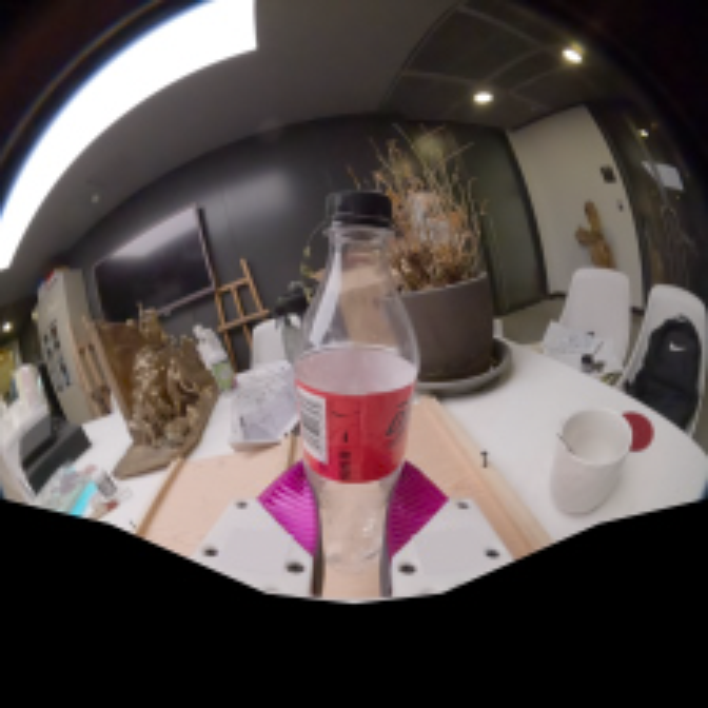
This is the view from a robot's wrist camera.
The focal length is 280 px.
what is distance of point (197, 225) to the camera
Give it in centimeters.

204 cm

what is distance of point (488, 270) to the camera
Give it in centimeters.

294 cm

what is distance of point (339, 146) to the camera
Give it in centimeters.

219 cm

what is distance of point (210, 194) to the camera
Give it in centimeters.

206 cm

